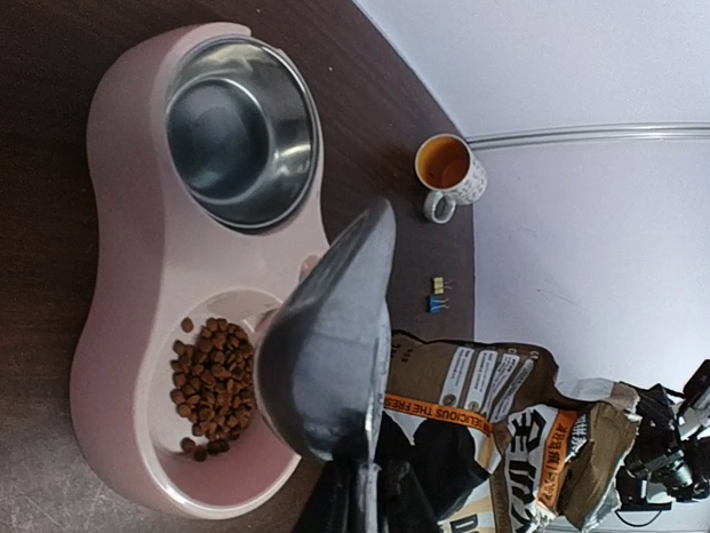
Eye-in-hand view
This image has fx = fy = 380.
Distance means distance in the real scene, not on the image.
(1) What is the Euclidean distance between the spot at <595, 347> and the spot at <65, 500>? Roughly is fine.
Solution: 96 centimeters
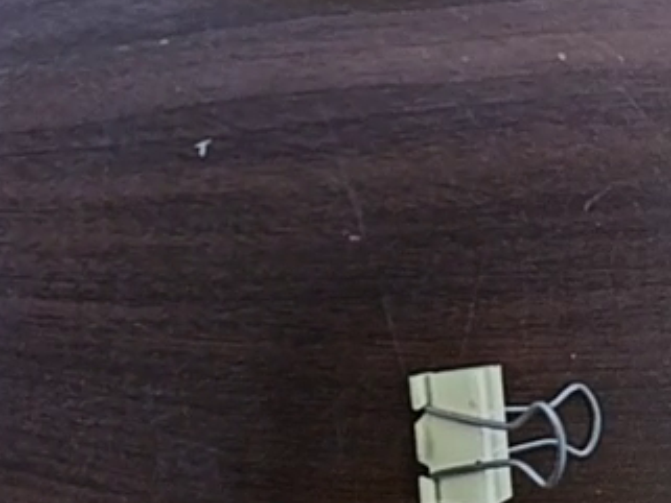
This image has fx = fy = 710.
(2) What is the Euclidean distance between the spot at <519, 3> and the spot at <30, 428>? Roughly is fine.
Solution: 14 centimeters
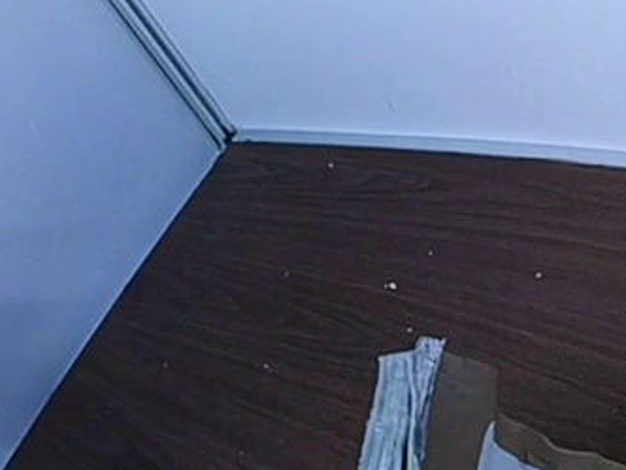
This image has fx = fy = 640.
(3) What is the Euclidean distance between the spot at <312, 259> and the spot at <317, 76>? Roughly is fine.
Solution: 23 centimeters
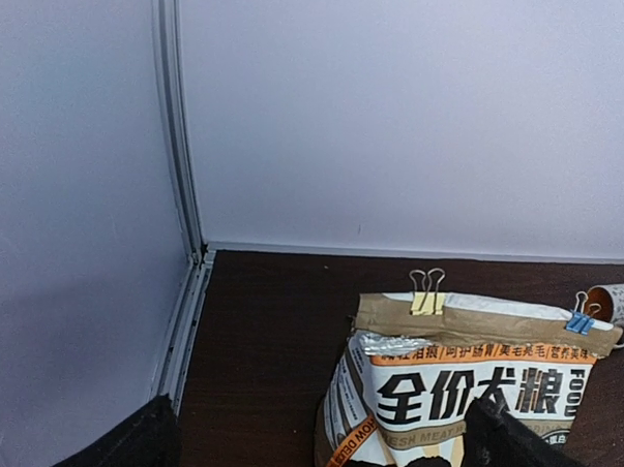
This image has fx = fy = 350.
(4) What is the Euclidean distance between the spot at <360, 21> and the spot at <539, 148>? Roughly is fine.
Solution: 39 centimeters
